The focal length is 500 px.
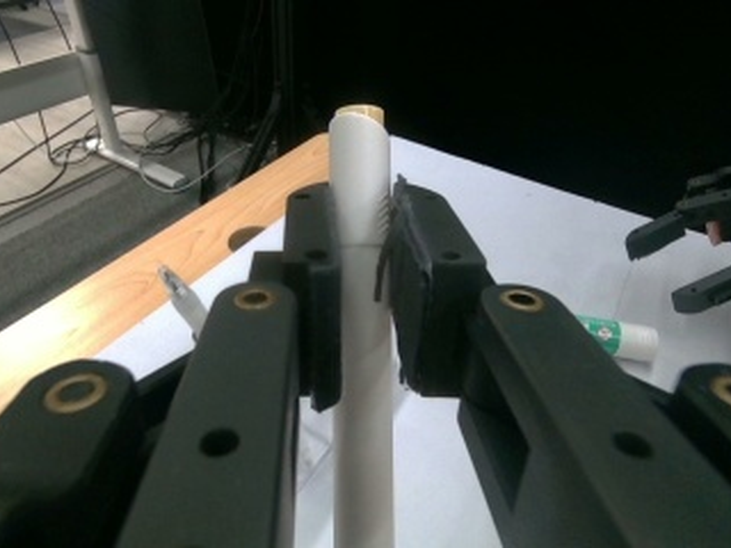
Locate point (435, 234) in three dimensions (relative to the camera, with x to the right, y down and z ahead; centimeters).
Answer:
(1.3, -0.7, 9.4)

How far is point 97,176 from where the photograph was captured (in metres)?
1.651

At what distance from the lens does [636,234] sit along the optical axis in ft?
1.223

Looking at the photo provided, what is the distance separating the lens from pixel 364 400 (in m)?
0.102

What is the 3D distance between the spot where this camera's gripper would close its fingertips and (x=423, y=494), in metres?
0.224

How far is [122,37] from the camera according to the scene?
1483mm

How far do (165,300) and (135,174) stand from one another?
1.464 meters

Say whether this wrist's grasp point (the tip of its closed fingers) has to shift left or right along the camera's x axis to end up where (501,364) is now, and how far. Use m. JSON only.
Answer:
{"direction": "right", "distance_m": 0.023}

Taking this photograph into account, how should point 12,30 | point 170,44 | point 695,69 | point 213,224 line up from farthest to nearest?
point 12,30
point 170,44
point 695,69
point 213,224

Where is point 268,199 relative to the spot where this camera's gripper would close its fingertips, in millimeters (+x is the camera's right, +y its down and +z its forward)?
(-103, -77, 431)

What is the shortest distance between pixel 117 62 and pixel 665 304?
169.4 centimetres

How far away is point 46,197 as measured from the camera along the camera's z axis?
153.5 centimetres

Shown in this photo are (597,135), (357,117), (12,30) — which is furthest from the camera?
(12,30)

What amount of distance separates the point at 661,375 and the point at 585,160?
802 millimetres

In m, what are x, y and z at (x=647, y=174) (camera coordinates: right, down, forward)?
(0.554, -0.196, 1.018)

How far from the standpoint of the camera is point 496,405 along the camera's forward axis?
0.081 meters

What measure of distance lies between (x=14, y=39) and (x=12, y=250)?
74.17 inches

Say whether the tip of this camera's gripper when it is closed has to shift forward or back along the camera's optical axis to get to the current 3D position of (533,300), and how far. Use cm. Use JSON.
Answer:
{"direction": "back", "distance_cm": 2.6}

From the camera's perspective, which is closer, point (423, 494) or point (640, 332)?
point (423, 494)

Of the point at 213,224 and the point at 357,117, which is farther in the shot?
the point at 213,224

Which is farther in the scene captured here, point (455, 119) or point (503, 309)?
point (455, 119)

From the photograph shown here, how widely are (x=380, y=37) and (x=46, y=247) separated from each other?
1.082 metres

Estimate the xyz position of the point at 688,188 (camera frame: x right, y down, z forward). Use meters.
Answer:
(0.230, -0.061, 0.371)

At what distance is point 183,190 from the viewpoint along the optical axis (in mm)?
1625

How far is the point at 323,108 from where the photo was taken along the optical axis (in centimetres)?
139.1

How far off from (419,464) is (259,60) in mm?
1436

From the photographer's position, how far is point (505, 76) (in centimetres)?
107.4
